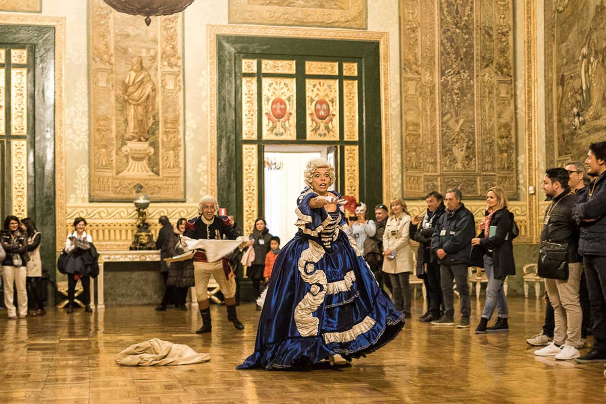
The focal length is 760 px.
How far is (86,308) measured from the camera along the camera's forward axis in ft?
37.2

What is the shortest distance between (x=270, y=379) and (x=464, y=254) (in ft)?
12.3

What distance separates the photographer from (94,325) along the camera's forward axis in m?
9.27

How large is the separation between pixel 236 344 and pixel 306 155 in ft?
37.8

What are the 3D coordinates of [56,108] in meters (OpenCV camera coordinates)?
(-4.07, -1.54, 12.60)

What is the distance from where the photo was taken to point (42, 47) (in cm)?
1259

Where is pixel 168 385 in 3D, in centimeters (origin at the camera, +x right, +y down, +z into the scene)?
(-90, 123, 513)

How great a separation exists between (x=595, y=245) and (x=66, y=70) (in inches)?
378

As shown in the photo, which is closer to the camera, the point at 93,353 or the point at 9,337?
the point at 93,353

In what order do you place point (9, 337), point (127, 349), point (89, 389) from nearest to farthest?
point (89, 389) → point (127, 349) → point (9, 337)

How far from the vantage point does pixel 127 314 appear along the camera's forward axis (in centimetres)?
1077

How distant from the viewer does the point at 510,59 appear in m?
14.1

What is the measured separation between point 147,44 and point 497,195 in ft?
24.2

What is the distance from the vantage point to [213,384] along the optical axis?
204 inches

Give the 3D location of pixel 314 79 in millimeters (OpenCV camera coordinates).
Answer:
(202, -2189, 13555)

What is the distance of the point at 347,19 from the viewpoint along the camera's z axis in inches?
540

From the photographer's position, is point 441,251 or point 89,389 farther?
point 441,251

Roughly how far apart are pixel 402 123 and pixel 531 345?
23.8ft

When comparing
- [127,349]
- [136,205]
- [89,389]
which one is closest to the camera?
[89,389]

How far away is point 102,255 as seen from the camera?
1206 cm

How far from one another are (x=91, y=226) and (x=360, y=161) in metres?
4.77

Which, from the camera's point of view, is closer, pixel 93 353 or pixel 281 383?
pixel 281 383

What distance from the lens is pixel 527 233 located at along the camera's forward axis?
1391 cm
